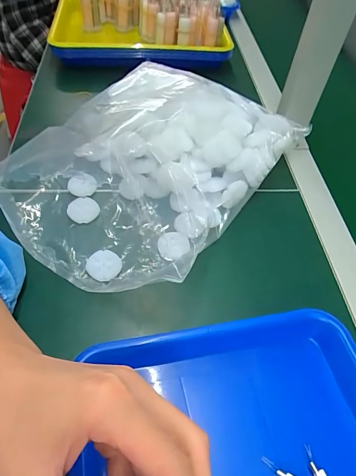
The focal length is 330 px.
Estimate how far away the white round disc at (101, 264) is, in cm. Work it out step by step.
Opposite edges: (85, 265), (122, 265)
Real span ~ 4.0 cm
Span in pixels = 122 - 85 = 37 px
Depth = focal length * real span / span in pixels = 330 * 4.0 / 37 = 35.7 cm
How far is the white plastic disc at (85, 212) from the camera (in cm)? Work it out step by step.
Opposite edges: (66, 210), (100, 210)
Real span ~ 4.1 cm
Span in pixels = 100 - 66 = 34 px
Depth = focal length * real span / span in pixels = 330 * 4.1 / 34 = 39.8 cm
